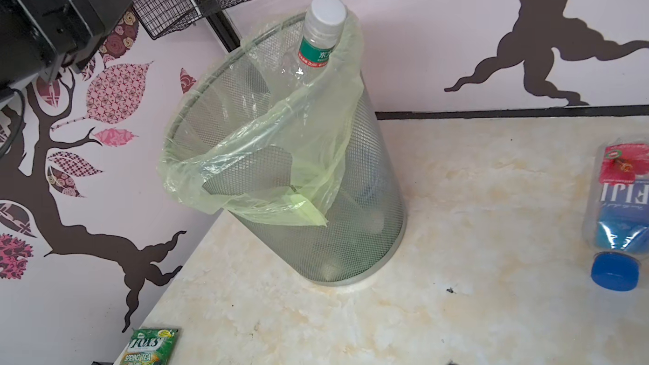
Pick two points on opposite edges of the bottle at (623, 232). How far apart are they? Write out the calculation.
True size ≈ 15.5 cm
Edges: (615, 290), (637, 138)
Size in the image = sqrt((637 - 615)^2 + (290 - 138)^2) = 154 px
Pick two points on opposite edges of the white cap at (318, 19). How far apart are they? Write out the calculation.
True size ≈ 3.9 cm
Edges: (305, 16), (343, 26)
Size in the image = sqrt((343 - 305)^2 + (26 - 16)^2) = 39 px
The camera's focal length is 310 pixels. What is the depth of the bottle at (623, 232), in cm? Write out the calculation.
Depth = focal length * true size / size in the image = 310 * 15.5 / 154 = 31.2 cm
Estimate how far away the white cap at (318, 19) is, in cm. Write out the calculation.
Depth = focal length * true size / size in the image = 310 * 3.9 / 39 = 31.0 cm
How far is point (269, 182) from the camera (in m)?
0.293
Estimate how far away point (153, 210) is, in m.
0.732
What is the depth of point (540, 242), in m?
0.369
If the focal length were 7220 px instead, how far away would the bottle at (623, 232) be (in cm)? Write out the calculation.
Depth = focal length * true size / size in the image = 7220 * 15.5 / 154 = 726.7 cm
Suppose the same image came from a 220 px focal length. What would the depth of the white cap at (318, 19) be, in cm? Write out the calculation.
Depth = focal length * true size / size in the image = 220 * 3.9 / 39 = 22.0 cm
